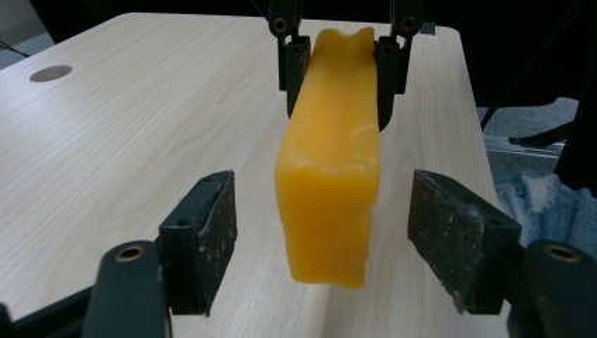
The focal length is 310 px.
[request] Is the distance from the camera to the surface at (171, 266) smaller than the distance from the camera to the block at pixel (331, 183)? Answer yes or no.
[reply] yes
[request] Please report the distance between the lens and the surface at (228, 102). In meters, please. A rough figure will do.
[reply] around 0.33 meters
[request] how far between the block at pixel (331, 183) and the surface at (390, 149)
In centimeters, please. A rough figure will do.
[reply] around 19 centimeters
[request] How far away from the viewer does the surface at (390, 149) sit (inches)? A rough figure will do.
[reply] around 10 inches
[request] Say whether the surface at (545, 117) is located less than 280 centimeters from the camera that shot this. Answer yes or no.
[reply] yes
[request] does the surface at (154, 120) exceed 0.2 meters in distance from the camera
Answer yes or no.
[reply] yes
